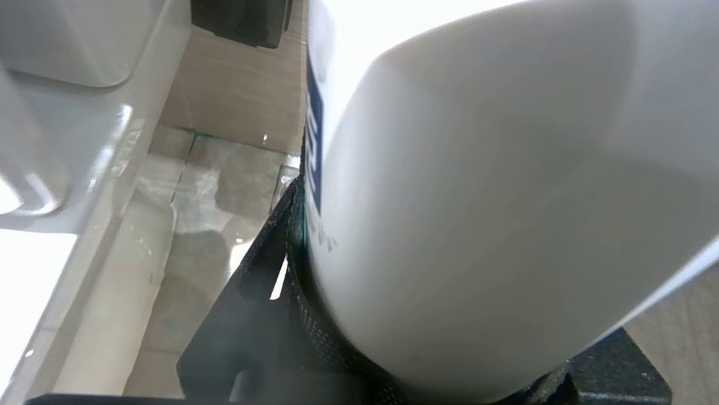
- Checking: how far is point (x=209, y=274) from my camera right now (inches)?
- 26.2 in
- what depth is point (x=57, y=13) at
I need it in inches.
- 8.4 in
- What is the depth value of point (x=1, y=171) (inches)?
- 7.6 in
